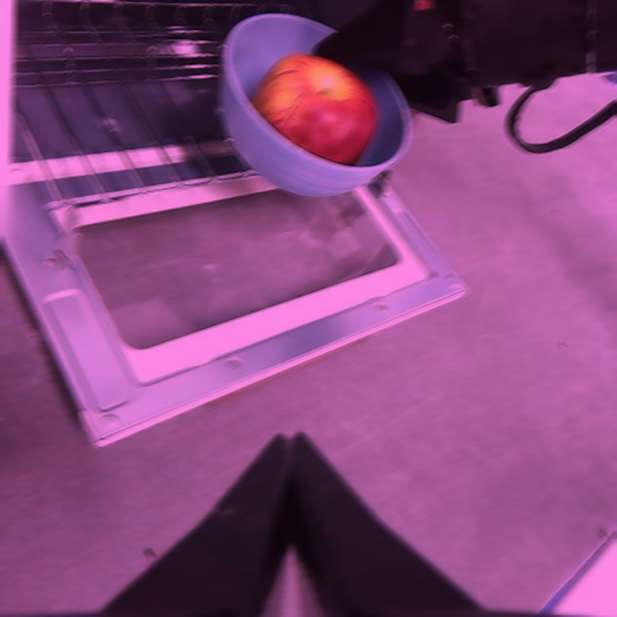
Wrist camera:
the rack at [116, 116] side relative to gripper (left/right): left
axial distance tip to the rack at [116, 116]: 33 cm
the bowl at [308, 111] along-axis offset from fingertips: 25 cm
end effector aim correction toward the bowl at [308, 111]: 1 cm to the right and 6 cm up
